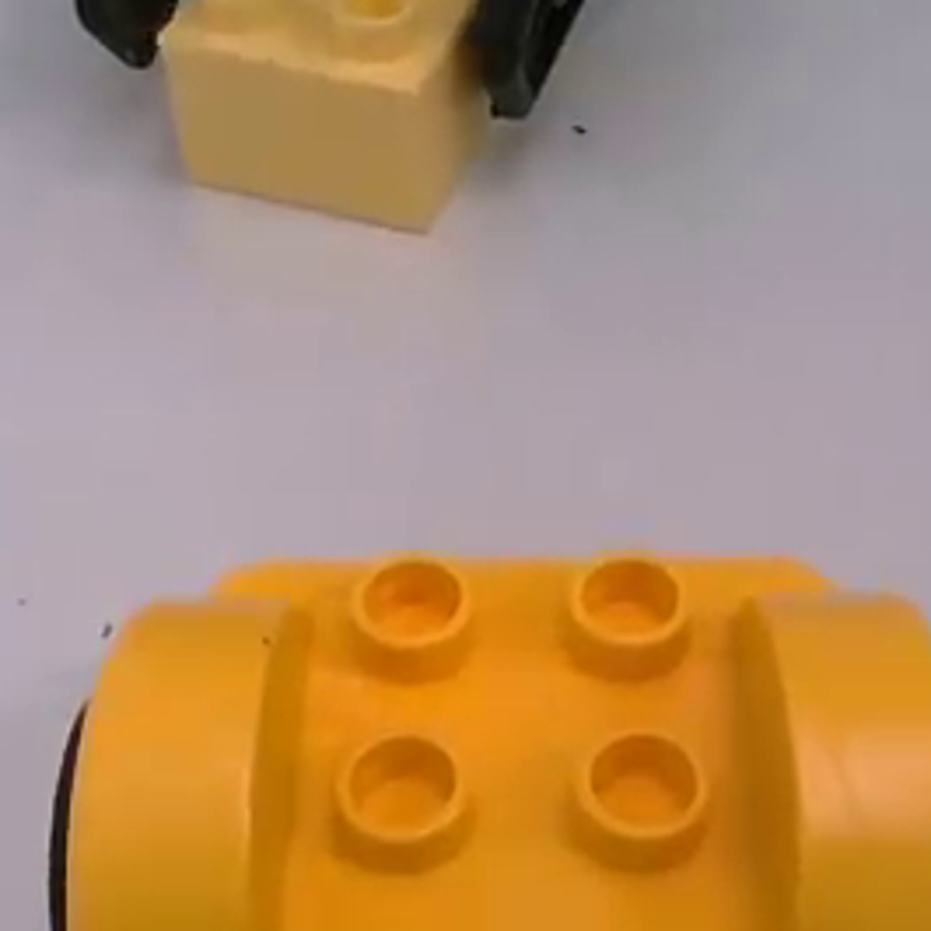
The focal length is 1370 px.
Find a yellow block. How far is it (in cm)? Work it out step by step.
Pixel: (327, 92)
Endpoints: (168, 27), (475, 78)
Size in the image = √((475 − 168)² + (78 − 27)²) = 311 px
Physical size ≈ 3.5 cm
Depth = focal length × physical size ÷ size in the image = 1370 × 3.5 ÷ 311 = 15.4 cm
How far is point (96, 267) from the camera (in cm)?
15.7
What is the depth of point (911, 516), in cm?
13.8
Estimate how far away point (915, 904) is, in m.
0.079
